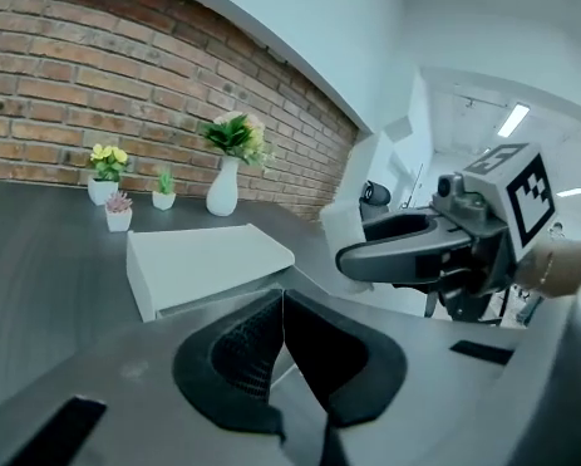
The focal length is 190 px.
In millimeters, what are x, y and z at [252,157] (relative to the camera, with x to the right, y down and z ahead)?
(-118, -235, 551)

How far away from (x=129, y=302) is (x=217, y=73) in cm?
71.1

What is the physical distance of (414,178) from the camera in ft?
9.737

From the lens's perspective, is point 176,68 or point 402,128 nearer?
point 176,68

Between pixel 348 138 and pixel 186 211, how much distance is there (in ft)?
4.137

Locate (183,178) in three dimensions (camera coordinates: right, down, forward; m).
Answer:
(-0.389, -0.187, 0.605)

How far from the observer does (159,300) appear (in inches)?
6.36

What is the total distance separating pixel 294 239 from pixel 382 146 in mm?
1233

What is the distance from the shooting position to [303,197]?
120.5 cm

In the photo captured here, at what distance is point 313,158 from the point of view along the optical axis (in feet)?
3.597

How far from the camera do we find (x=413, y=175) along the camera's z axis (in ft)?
9.294

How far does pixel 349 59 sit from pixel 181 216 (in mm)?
1110

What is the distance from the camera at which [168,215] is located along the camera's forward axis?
18.38 inches

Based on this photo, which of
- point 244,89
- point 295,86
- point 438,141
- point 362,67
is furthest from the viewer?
point 438,141

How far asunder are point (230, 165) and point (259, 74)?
1.409 feet

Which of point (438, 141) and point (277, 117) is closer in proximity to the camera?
point (277, 117)

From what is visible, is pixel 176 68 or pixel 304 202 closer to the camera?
pixel 176 68

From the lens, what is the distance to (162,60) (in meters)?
0.345

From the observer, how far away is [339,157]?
1318 mm

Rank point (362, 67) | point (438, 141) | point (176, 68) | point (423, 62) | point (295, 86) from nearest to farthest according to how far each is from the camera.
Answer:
point (176, 68)
point (295, 86)
point (362, 67)
point (423, 62)
point (438, 141)

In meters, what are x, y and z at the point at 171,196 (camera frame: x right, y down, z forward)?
(-0.349, -0.097, 0.486)

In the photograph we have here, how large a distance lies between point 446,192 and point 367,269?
0.391 ft

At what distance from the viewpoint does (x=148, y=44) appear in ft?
0.946
